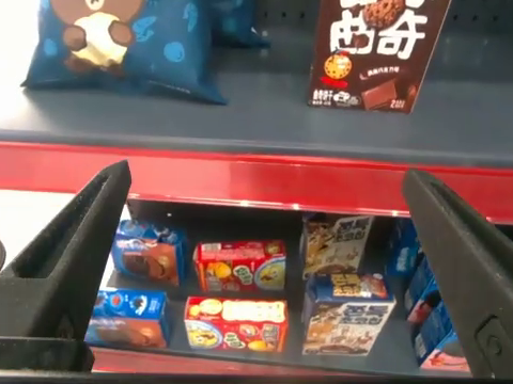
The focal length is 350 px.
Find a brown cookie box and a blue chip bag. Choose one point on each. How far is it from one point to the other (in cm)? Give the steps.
Brown cookie box: pixel (377, 33), depth ≈ 25.9 cm
Blue chip bag: pixel (125, 46), depth ≈ 27.5 cm
Gap across the image ≈ 19.2 cm
Depth gap = 27.5 − 25.9 = 1.6 cm
Straight-line distance = √(gap across the image² + depth gap²) = √(19.2² + 1.6²) = 19.3 cm
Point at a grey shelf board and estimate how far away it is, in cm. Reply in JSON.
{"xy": [493, 118], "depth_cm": 29.9}
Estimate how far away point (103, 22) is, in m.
0.27
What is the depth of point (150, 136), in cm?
27.4
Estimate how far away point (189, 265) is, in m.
0.63
